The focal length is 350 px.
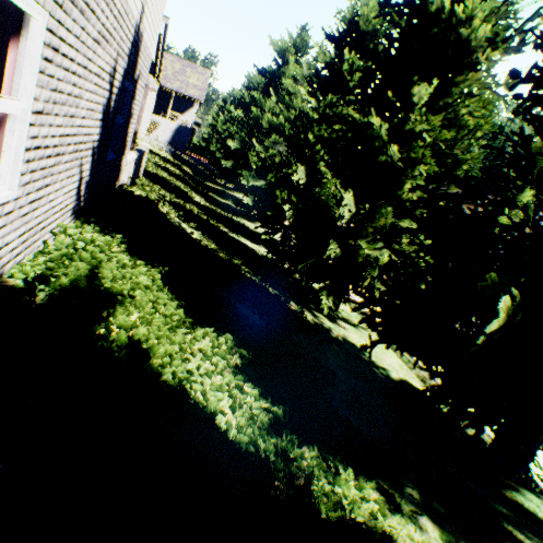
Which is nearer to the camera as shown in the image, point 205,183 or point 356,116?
point 356,116

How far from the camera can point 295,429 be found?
3801 mm

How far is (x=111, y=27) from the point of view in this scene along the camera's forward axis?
4455mm

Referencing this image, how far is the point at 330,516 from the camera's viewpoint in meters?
3.00

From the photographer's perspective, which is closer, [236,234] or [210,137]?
[236,234]

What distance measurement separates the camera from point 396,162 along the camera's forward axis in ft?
25.3

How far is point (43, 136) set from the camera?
3.29m

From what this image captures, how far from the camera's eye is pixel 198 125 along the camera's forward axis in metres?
60.7

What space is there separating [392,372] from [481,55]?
7.30 m

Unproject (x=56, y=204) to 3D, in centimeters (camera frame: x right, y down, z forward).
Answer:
(-282, -87, 437)

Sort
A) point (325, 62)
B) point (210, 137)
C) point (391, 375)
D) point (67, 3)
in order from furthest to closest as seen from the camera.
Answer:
1. point (210, 137)
2. point (325, 62)
3. point (391, 375)
4. point (67, 3)

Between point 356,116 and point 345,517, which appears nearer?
point 345,517

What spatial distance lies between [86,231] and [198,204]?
40.4 ft

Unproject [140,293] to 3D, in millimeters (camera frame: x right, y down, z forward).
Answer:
(-1473, 238, 3865)

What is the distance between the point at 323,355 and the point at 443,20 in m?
7.24

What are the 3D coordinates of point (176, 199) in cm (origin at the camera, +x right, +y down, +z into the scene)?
(-419, -318, 1492)

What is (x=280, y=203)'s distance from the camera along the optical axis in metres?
13.8

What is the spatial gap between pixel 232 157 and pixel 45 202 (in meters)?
20.8

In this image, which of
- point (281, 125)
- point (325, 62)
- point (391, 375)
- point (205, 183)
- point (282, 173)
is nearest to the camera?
point (391, 375)

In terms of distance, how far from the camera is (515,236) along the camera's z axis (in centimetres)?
398

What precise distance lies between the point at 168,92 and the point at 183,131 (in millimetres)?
5390

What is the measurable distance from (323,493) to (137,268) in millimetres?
3273

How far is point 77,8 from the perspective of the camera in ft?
10.4
